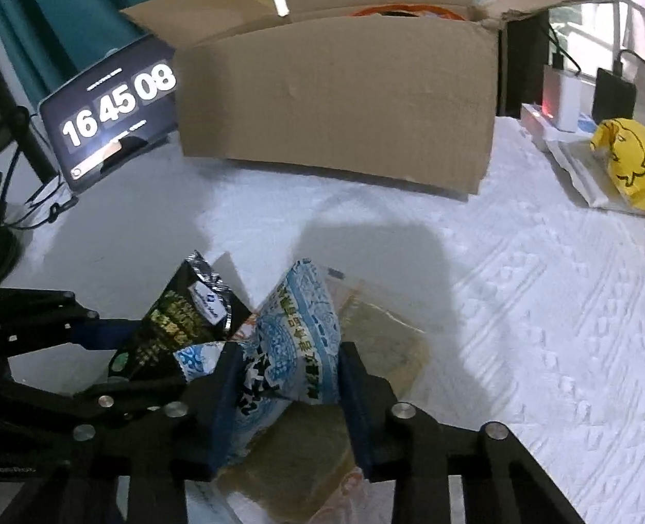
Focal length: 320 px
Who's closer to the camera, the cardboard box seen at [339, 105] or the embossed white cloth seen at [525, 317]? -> embossed white cloth
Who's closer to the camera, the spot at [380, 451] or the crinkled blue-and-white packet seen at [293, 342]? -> spot at [380, 451]
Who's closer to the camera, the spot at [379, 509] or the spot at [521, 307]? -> spot at [379, 509]
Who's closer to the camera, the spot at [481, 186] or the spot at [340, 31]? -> spot at [340, 31]
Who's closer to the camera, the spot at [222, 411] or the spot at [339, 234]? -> spot at [222, 411]
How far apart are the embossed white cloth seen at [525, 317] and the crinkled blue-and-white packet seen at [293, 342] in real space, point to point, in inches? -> 5.1
